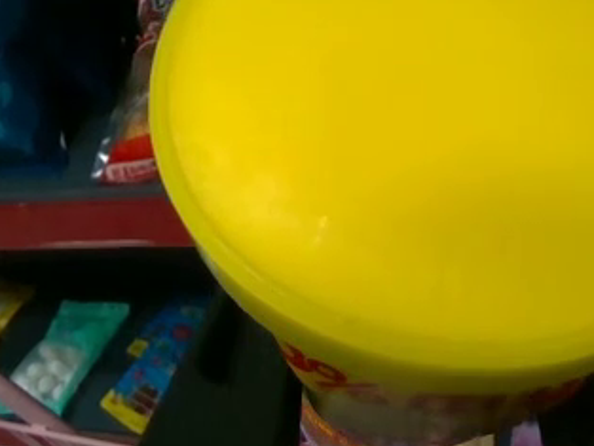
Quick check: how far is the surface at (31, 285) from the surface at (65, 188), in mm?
610mm
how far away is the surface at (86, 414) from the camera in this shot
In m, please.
0.863m
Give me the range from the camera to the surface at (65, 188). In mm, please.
517mm
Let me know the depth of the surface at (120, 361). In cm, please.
90.3cm
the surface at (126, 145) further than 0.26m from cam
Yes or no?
yes
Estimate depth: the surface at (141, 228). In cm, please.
47.7cm
